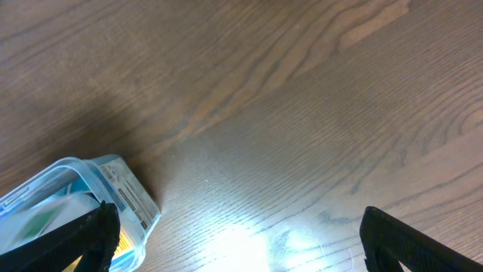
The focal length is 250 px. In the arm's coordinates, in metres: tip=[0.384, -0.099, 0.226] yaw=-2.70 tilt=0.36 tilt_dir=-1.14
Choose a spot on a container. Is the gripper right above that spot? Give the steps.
Container: pixel (99, 177)
Going straight down, the gripper lands at: (239, 149)
Gap right in the picture ≈ -0.152 m
Gap up in the picture ≈ -0.023 m
Picture right, in the arm's axes = (cos(yaw), sin(yaw)) = (cos(-2.70), sin(-2.70)) = (-0.904, -0.427)
Picture up, in the arm's axes = (-sin(yaw), cos(yaw)) = (0.427, -0.904)
Move = gap right × picture right + gap up × picture up = -0.152 × (-0.904, -0.427) + (-0.023) × (0.427, -0.904) = (0.128, 0.086) m
Goal = tip + move = (0.384, -0.099) + (0.128, 0.086) = (0.512, -0.013) m
Distance to move = √(0.128² + 0.086²) = 0.154 m
Lined up (within 0.02 m)? 0.154 ≥ 0.02, so no
